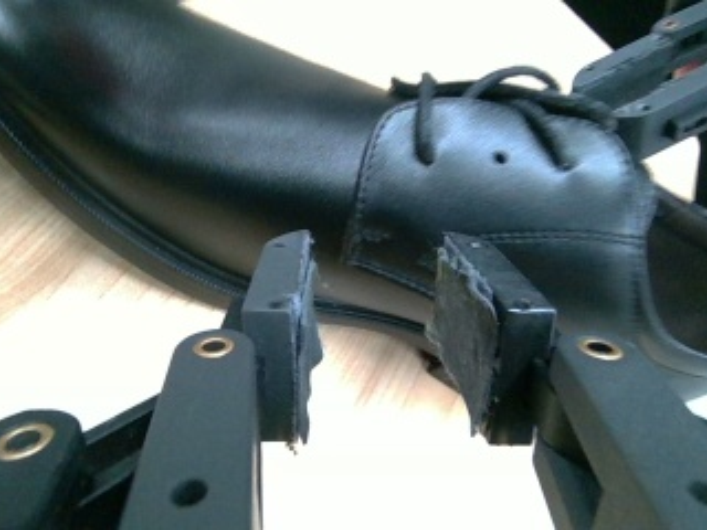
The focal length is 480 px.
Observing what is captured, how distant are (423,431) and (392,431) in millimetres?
14

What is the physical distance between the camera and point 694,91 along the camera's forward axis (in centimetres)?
17.0

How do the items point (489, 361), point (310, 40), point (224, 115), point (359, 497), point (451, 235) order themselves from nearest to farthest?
1. point (489, 361)
2. point (451, 235)
3. point (224, 115)
4. point (359, 497)
5. point (310, 40)

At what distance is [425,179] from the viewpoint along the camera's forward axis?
0.126 m

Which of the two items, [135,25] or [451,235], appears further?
[135,25]

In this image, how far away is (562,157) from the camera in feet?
0.403

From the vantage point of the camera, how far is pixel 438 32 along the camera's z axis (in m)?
0.312

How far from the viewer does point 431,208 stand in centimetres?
12.1

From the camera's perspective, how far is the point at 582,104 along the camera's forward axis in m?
0.128

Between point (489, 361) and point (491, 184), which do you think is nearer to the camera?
point (489, 361)

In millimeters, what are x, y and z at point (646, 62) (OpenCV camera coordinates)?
(113, -78, 190)

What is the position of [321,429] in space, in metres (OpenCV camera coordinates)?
(-0.011, 0.057, 0.166)

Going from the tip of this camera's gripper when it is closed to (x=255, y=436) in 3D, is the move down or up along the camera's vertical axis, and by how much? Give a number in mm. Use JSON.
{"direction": "down", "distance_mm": 19}

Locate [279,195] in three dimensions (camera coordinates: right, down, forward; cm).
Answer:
(-2.0, -1.8, 12.7)

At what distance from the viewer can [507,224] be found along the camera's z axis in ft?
0.367

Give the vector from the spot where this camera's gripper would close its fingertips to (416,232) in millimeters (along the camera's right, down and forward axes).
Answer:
(12, -10, 7)

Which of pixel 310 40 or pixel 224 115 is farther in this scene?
pixel 310 40

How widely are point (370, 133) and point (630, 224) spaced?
0.228 ft

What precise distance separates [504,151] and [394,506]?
0.124 metres

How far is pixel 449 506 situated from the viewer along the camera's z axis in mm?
178

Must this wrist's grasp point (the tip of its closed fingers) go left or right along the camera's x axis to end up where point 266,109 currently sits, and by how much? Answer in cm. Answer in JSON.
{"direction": "left", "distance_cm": 2.8}

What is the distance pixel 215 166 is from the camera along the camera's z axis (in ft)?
0.433

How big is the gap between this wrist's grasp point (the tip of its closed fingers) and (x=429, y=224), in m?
0.020

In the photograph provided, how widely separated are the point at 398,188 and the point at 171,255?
7.6 cm

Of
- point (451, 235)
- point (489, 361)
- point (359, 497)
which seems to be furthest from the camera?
point (359, 497)

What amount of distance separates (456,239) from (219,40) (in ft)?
0.316
